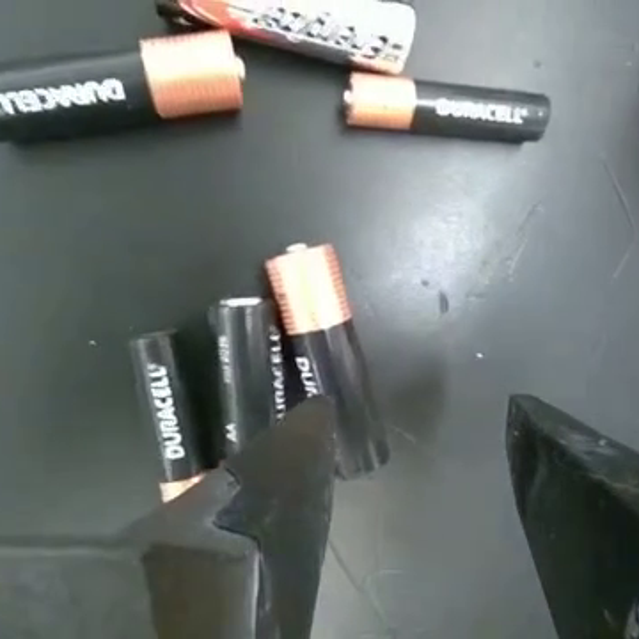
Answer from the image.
1. Is the tool tip left of the dark battery at 304,272?
nope
2. Estimate the vertical offset, in the gripper's frame, from the end-effector axis to the dark battery at 304,272. Give it in mm. Reply in plain English.
Should be 25 mm up.
3. the depth at the dark battery at 304,272? Give it in mm. Reply in plain English.
The dark battery at 304,272 sits about 114 mm away.
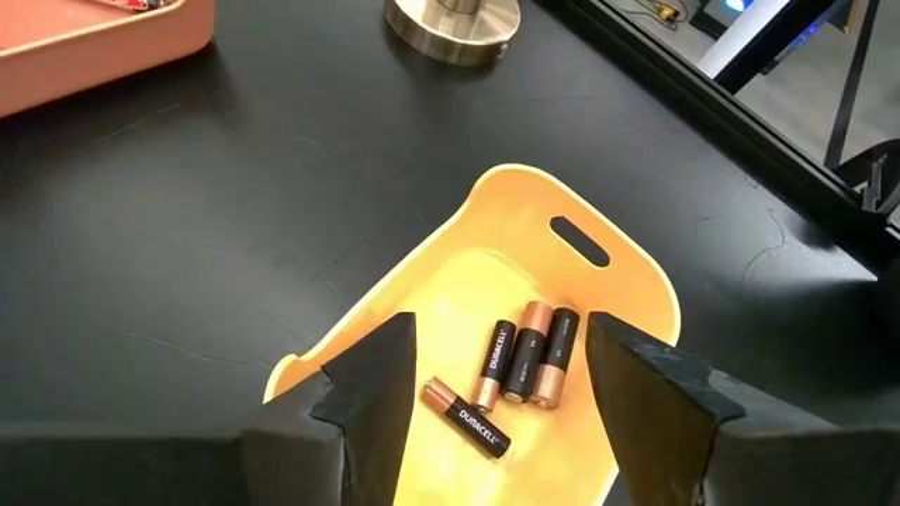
4. the depth at the orange tray at 495,262? Give it in mm. Reply in plain English.
The orange tray at 495,262 sits about 228 mm away.
